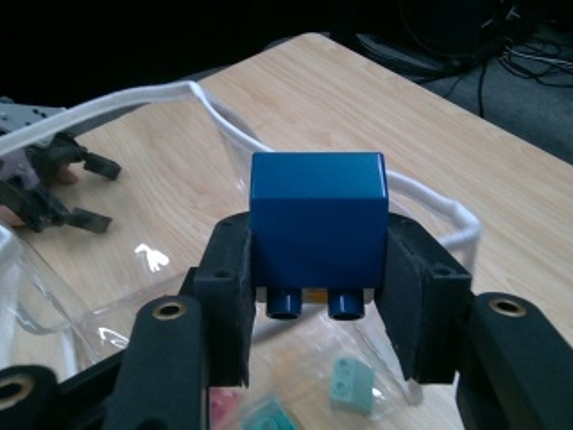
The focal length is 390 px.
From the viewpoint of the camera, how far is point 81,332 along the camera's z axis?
345mm

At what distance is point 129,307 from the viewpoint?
0.367m

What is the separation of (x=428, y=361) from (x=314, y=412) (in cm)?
25.5

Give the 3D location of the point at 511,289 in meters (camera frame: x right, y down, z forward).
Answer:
(0.204, 0.067, 0.354)

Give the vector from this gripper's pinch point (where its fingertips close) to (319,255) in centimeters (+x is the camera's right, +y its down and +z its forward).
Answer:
(0.1, 0.3, -1.9)

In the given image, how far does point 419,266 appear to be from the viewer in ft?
0.251

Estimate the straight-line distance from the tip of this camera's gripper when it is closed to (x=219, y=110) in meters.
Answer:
0.149

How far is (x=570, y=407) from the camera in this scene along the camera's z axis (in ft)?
0.160

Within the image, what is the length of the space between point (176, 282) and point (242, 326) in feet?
1.061

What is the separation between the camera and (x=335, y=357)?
1.067 feet

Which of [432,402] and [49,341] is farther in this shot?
[49,341]

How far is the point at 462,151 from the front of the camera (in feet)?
1.540

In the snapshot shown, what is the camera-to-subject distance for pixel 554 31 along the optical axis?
1785mm

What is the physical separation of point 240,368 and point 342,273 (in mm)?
33

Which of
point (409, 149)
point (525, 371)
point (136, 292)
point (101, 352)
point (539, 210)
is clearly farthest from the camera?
point (409, 149)

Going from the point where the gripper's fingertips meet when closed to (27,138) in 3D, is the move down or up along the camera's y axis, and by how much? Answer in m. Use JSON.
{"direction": "up", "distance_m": 0.059}

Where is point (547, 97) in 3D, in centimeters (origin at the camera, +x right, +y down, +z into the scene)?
(100.2, -45.2, 150.1)

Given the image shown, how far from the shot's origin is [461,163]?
0.456m

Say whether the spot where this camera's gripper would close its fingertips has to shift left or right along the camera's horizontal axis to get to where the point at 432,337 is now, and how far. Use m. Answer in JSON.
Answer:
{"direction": "right", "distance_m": 0.021}

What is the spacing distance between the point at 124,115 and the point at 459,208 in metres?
0.526

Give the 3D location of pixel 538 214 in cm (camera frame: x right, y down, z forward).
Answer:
(26.0, -0.1, 40.4)

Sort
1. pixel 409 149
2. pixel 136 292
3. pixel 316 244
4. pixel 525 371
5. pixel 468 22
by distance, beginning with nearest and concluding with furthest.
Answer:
pixel 525 371 → pixel 316 244 → pixel 136 292 → pixel 409 149 → pixel 468 22

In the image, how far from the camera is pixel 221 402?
30.4cm

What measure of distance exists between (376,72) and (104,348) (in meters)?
0.509

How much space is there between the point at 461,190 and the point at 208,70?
1.292 meters

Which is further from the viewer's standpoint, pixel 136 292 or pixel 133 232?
pixel 133 232

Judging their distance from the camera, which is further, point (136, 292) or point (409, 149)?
point (409, 149)
